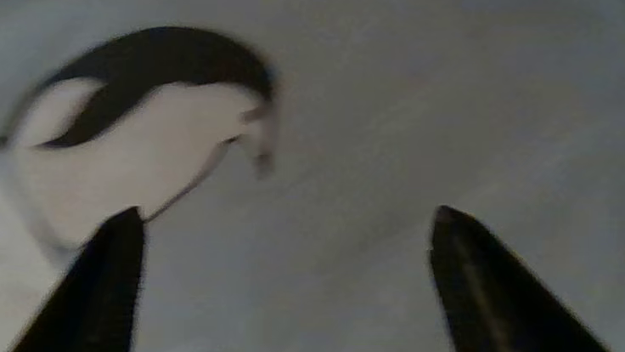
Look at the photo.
Suppose the lens faces north horizontally: is the penguin pillow near 126,127 more to the west or east of the image centre? -> west
With columns numbered from the right edge, is the column shift that would bring the penguin pillow near 126,127 to the centre negative or positive? -> negative
